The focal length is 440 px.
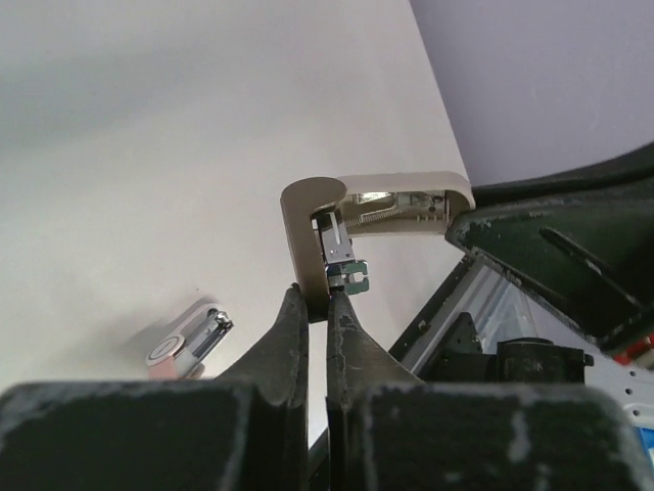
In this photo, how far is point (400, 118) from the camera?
531 mm

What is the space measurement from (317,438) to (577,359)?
38.8cm

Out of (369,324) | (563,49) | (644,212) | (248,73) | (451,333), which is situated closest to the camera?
(644,212)

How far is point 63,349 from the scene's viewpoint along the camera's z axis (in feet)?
0.78

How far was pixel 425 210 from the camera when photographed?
0.557 ft

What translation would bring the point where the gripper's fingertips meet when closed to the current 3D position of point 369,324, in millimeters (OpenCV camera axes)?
(44, 60, 287)

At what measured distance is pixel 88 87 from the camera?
0.27 meters

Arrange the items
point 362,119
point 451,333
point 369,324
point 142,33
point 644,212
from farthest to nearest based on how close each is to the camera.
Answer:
point 451,333 → point 362,119 → point 369,324 → point 142,33 → point 644,212

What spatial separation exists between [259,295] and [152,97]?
0.16m

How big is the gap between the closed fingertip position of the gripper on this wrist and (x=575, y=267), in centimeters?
10.5

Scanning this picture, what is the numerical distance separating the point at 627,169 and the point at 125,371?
0.898ft

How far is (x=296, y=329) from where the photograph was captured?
10.4 centimetres

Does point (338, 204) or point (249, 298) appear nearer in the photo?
point (338, 204)

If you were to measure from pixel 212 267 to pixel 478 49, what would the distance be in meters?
0.52

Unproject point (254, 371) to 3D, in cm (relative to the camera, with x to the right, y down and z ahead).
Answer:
(-1.3, 2.3, 8.1)

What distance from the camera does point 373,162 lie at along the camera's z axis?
0.48m

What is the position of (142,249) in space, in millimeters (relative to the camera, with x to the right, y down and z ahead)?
(-117, 2, 278)

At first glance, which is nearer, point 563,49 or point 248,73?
point 248,73

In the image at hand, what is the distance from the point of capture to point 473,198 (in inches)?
6.84

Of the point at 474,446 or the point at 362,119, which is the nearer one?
the point at 474,446

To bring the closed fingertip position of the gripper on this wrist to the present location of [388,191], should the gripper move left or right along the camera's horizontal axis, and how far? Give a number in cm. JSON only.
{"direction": "right", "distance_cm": 2.5}

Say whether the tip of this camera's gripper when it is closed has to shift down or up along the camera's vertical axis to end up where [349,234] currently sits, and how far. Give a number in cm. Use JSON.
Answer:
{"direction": "up", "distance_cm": 2.3}

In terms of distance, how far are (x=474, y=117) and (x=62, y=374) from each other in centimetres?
62.0

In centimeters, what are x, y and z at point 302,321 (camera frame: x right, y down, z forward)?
(-0.6, 1.9, 11.2)

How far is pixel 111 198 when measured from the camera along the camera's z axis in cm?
26.8

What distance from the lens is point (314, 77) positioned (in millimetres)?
425

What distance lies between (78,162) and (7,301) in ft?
0.28
